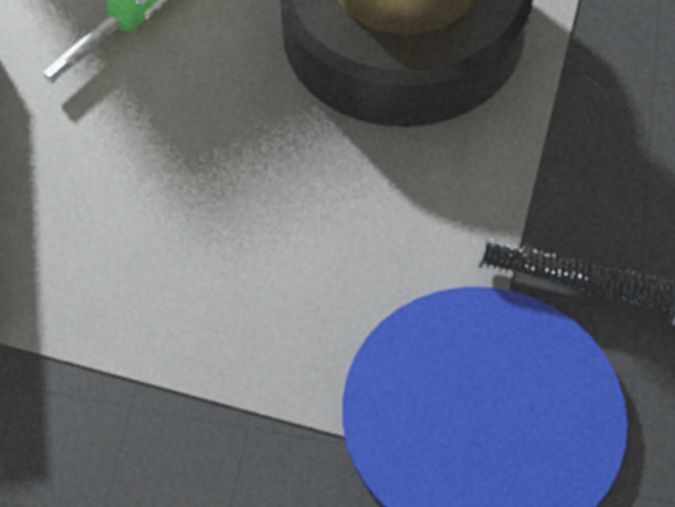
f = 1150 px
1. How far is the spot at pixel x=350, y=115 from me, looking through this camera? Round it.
47 centimetres
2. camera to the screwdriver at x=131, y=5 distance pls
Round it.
48 centimetres
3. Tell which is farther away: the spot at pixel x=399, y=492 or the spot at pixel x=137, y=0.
the spot at pixel x=137, y=0
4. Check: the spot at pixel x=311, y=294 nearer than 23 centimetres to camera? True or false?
false
